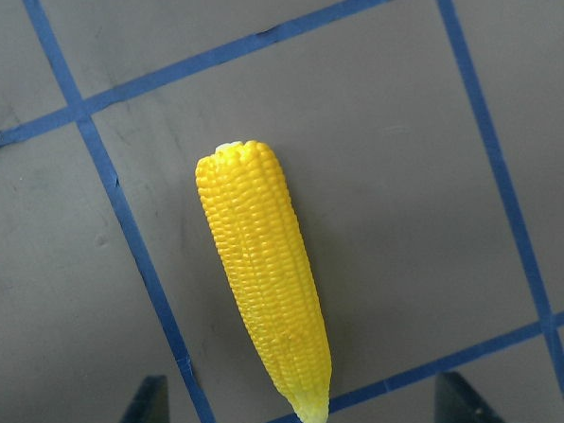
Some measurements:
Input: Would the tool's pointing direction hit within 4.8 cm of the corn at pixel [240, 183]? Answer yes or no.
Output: no
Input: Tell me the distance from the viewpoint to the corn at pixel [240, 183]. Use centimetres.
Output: In this image, the depth of the corn at pixel [240, 183] is roughly 23.4 cm.
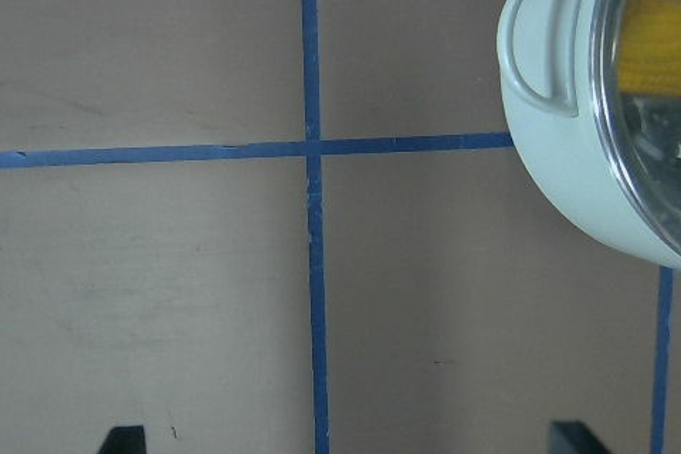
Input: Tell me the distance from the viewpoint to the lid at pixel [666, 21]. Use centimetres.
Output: In this image, the depth of the lid at pixel [666, 21] is roughly 33.2 cm.
